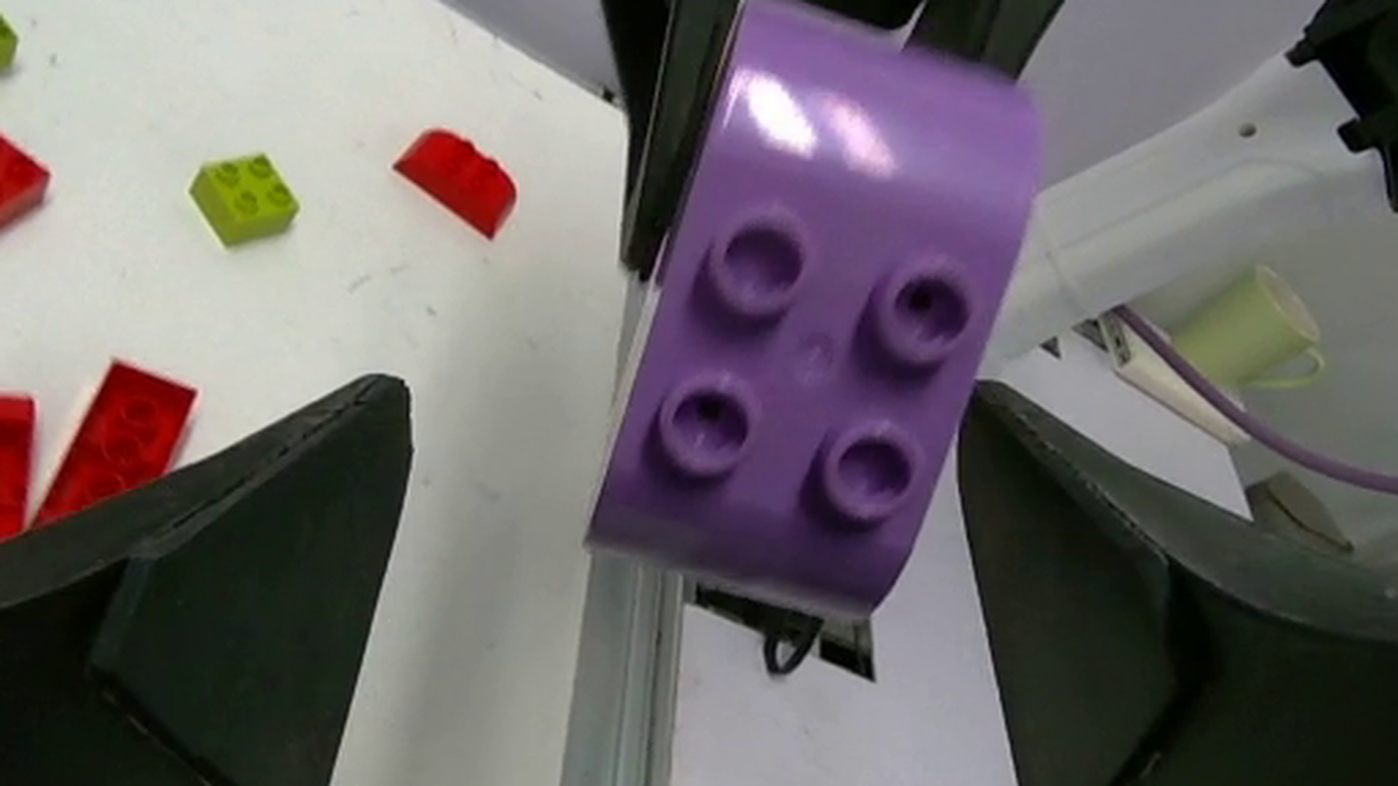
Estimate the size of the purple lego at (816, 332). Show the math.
Physical size ~ 5.9 cm
Edge pixels: (737, 590), (903, 53)
Apparent size = sqrt((903 - 737)**2 + (590 - 53)**2) = 562 px
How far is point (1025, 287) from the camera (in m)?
0.48
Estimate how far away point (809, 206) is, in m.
0.10
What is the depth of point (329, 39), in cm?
58.3
